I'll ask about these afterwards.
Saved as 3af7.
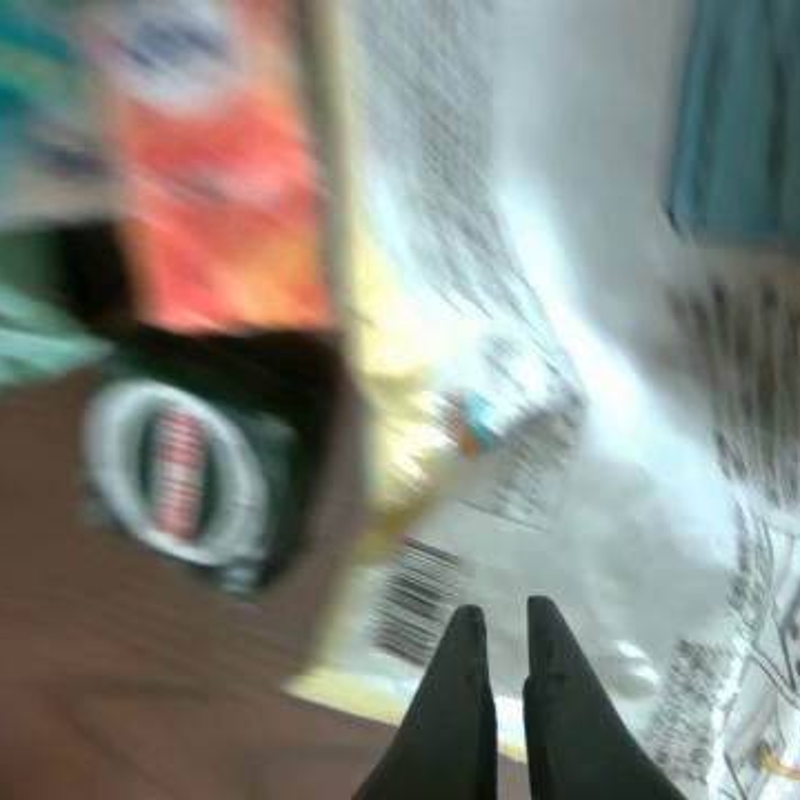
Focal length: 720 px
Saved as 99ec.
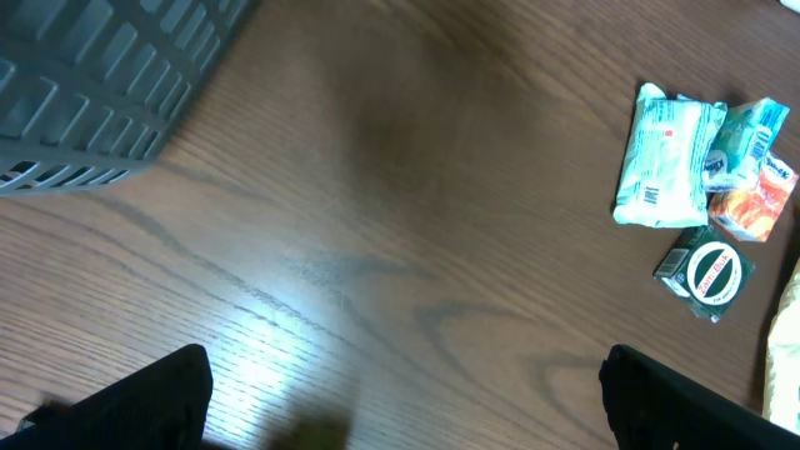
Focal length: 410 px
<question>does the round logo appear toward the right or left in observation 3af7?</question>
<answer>left</answer>
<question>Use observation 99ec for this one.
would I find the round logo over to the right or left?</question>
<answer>right</answer>
